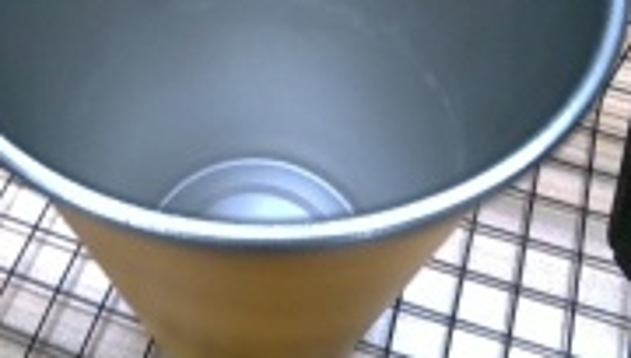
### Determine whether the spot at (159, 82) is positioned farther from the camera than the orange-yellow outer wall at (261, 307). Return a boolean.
true

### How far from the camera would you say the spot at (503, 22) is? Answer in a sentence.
From where the picture was taken, the spot at (503, 22) is about 11.6 cm away.

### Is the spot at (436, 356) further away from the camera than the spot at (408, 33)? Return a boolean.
true

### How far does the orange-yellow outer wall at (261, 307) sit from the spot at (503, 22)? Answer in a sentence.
Going straight from the spot at (503, 22) to the orange-yellow outer wall at (261, 307) covers 5.6 cm.

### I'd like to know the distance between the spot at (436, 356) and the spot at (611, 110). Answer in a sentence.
The spot at (436, 356) and the spot at (611, 110) sit about 8.9 cm from each other.

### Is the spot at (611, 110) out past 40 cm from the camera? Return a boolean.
false

